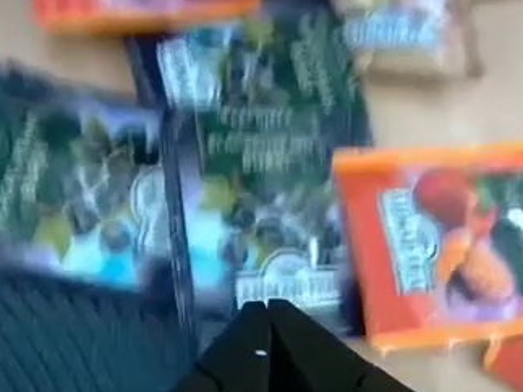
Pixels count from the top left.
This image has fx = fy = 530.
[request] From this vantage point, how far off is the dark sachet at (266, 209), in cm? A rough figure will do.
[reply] Depth: 16 cm.
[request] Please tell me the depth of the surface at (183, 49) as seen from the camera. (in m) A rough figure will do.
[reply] I'd say 0.18 m.
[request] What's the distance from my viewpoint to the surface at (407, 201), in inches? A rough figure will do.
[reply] About 7 in.
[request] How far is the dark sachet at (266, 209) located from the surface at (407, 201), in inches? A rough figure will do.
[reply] The distance is about 2 in.
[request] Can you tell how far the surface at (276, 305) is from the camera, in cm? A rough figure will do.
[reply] 10 cm or so.
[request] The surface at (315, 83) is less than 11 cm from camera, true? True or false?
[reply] False.
